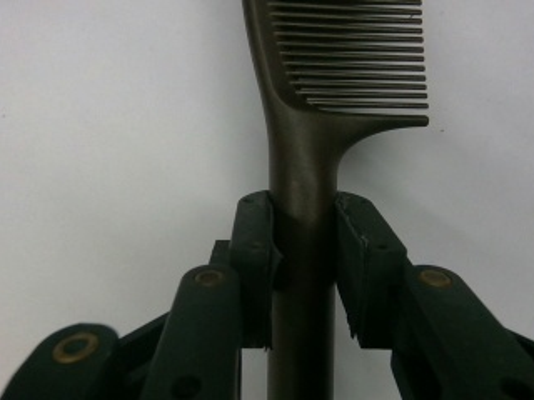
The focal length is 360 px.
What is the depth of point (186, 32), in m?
0.129
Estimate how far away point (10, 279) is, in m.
0.130
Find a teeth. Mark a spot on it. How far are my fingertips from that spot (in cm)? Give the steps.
Where the fingertips would meet: at (299, 220), depth ≈ 11.2 cm
Teeth: at (351, 62), depth ≈ 8.0 cm
Forward = object depth - fingertip depth = 8.0 - 11.2 = -3.2 cm
Right of the fingertips ≈ 0.9 cm
Down from the fingertips ≈ -3.7 cm
Distance = √(forward² + right² + down²) = √((-3.2)² + 0.9² + (-3.7)²) = 5.0 cm
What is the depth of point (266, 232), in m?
0.074
